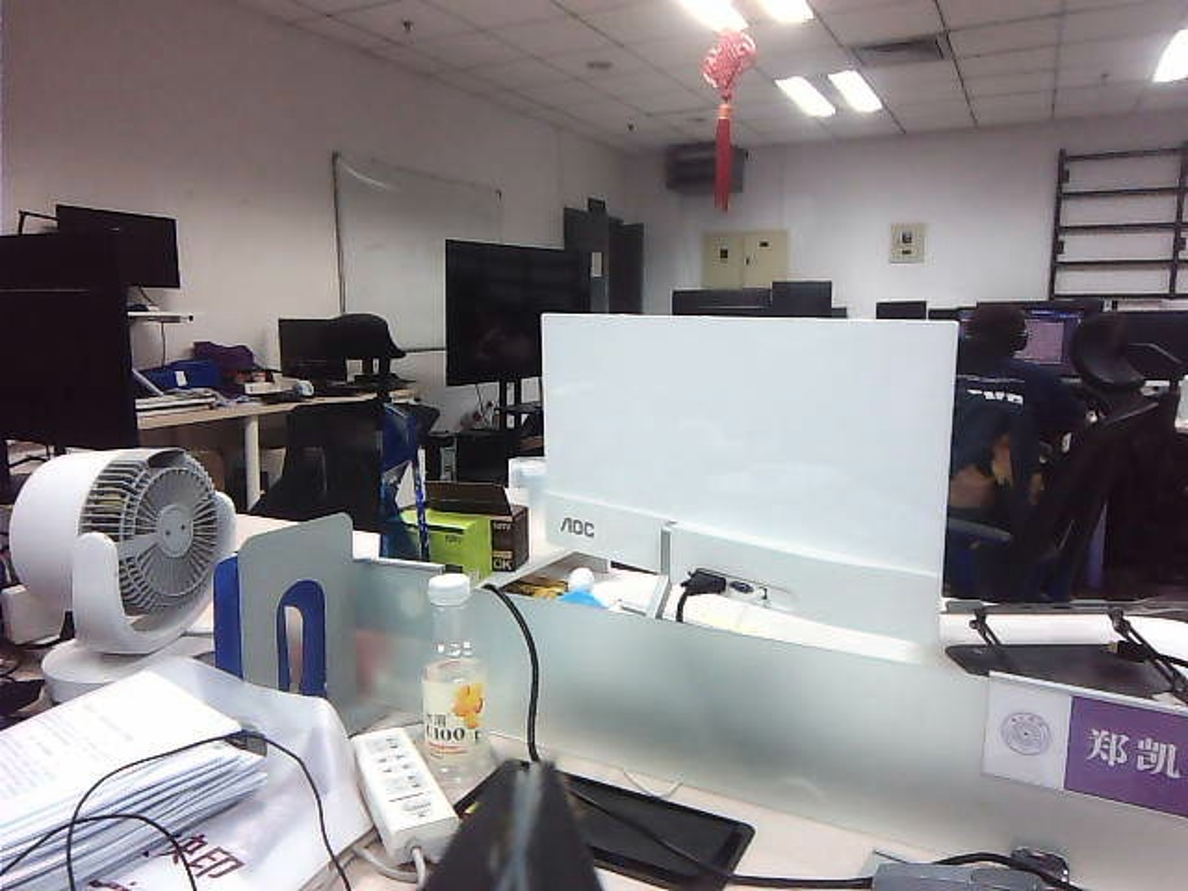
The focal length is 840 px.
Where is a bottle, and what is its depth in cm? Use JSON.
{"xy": [451, 682], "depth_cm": 82.3}
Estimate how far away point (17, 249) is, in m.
1.460
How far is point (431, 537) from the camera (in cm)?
118.6
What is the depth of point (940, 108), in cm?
613.2
